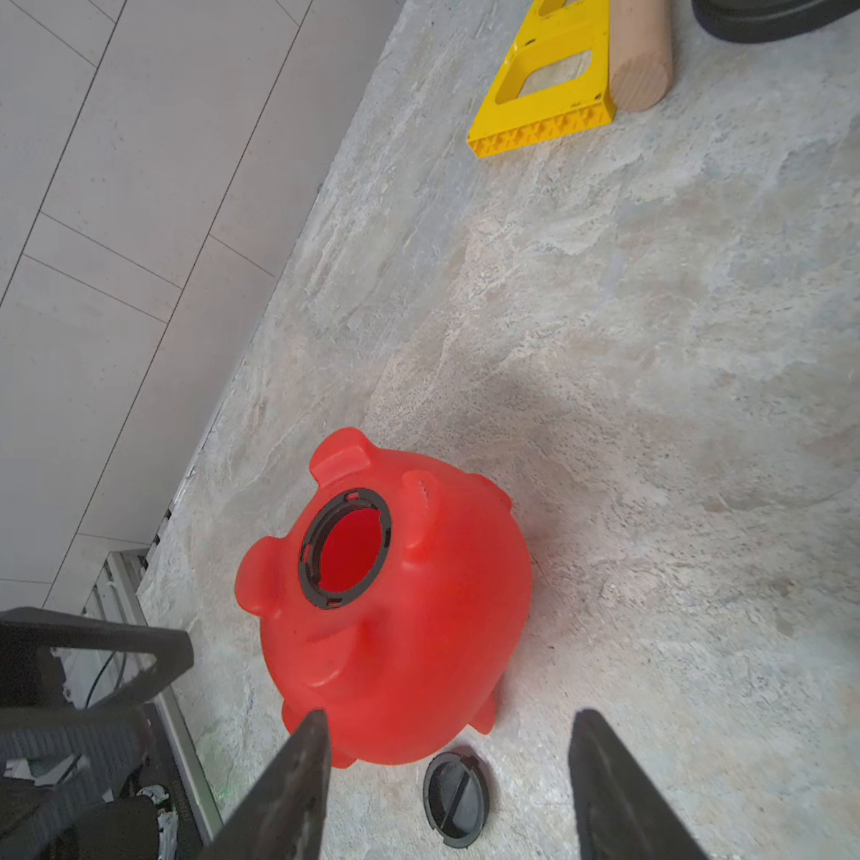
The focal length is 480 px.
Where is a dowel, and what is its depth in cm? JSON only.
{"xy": [640, 51], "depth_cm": 24.4}
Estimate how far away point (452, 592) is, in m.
0.16
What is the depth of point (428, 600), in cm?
15.8
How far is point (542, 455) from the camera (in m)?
0.25
